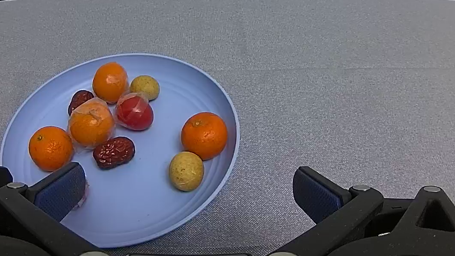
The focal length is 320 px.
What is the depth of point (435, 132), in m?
0.251
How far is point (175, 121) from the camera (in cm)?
28.0
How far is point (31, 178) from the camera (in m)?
0.238
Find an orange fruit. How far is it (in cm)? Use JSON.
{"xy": [50, 146], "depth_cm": 23.3}
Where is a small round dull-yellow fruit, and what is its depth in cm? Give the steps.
Pixel: (186, 169)
Edges: (186, 152), (186, 191)
Apparent span = 191 - 152 = 39 px
Physical span ≈ 2.8 cm
Distance from the camera = focal length × physical span / apparent span = 320 × 2.8 / 39 = 23.0 cm
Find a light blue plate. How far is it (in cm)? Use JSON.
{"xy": [131, 206], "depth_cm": 22.4}
